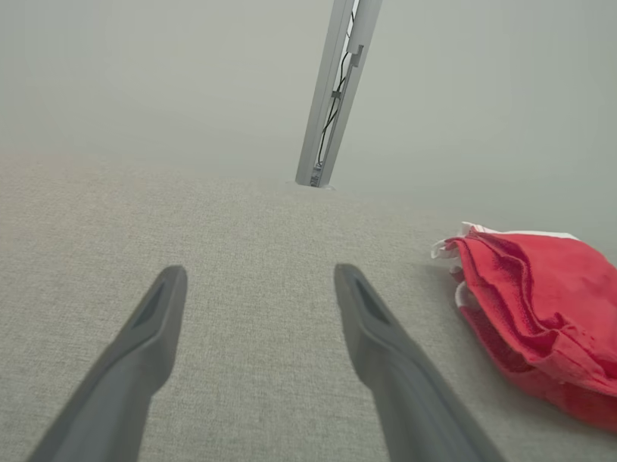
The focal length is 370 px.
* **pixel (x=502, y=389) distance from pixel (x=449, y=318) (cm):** 5.7
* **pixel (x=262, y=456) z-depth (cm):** 16.2
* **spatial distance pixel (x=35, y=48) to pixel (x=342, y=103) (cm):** 55.0
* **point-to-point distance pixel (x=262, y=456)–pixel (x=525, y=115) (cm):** 75.6
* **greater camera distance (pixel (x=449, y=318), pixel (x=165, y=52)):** pixel (x=165, y=52)
